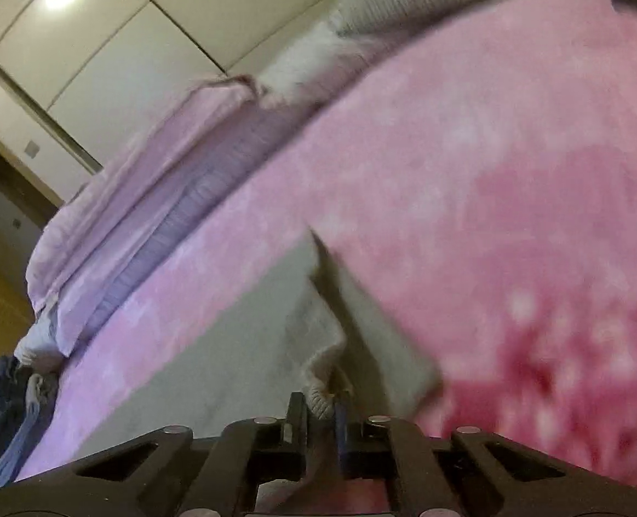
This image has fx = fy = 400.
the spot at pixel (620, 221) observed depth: 6.7 in
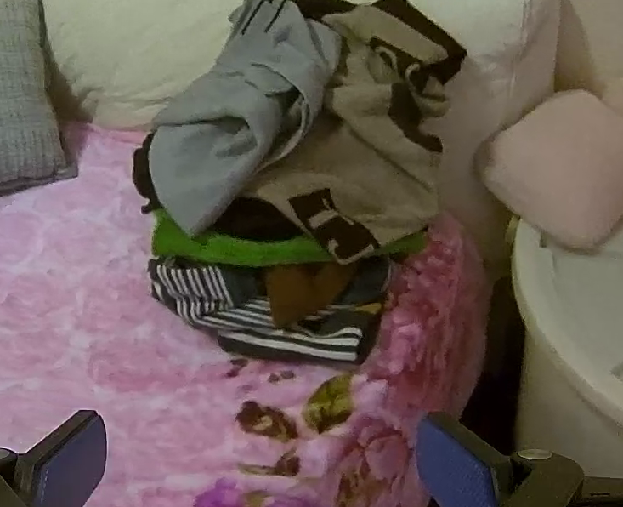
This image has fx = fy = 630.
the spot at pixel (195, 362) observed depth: 25.7 in
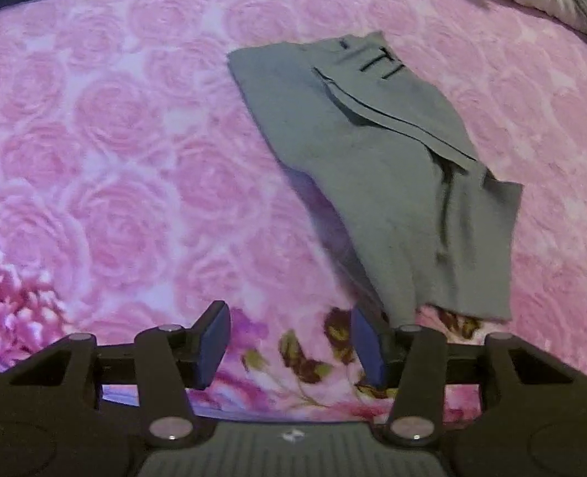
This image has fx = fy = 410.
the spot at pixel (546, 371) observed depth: 3.0 in
